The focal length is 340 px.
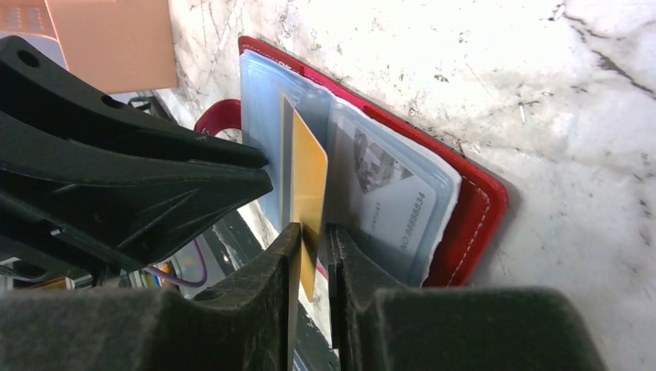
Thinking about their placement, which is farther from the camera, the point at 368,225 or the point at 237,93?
the point at 237,93

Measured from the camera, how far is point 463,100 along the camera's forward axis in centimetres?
9.2

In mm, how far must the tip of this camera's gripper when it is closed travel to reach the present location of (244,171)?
50

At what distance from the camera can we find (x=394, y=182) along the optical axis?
0.110 m

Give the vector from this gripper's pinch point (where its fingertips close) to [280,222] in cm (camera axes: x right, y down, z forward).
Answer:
(-2.1, 0.1, 3.5)

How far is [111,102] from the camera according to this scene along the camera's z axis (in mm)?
160

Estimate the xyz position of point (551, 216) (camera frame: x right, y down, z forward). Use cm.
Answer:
(5.4, 0.7, 8.1)

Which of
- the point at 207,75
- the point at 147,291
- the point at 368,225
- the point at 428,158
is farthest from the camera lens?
the point at 207,75

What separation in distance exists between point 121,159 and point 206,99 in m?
0.152

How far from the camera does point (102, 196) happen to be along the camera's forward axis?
0.486 ft

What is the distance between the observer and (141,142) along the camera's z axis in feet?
0.534

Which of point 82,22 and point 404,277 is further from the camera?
point 82,22

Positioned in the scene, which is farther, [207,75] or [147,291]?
[207,75]

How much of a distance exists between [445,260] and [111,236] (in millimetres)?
147

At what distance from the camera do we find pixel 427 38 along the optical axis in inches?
3.80

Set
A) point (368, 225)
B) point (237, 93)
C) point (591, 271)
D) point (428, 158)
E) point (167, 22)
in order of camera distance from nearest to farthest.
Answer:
point (591, 271) < point (428, 158) < point (368, 225) < point (237, 93) < point (167, 22)

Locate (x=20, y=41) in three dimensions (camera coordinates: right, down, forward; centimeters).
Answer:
(-12.7, -6.0, 13.6)

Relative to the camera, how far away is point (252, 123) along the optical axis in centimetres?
18.5

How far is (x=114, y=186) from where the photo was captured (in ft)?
0.478

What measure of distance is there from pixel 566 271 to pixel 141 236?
0.179 m

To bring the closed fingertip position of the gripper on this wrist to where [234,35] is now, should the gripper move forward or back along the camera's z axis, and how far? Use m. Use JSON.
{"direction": "forward", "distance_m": 0.053}

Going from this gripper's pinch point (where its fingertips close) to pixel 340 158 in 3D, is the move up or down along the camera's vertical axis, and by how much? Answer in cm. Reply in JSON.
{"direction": "up", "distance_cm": 3.0}

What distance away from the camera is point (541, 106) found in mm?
77

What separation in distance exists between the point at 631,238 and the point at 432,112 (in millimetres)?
57

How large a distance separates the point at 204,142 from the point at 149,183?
38mm

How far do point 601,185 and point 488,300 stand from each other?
2.31 inches

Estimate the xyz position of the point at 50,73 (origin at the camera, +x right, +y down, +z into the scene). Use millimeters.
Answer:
(-120, -49, 142)
